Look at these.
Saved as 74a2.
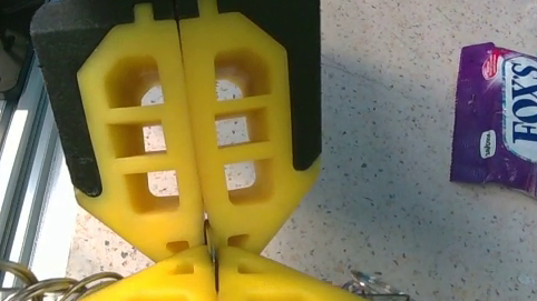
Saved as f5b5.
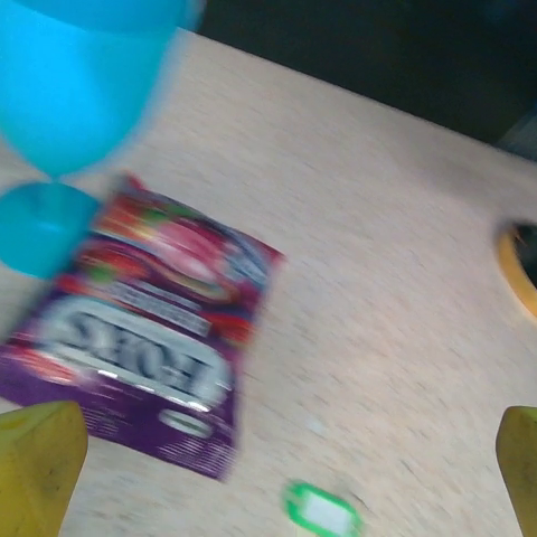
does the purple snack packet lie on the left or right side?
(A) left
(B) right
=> A
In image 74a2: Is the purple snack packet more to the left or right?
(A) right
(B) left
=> A
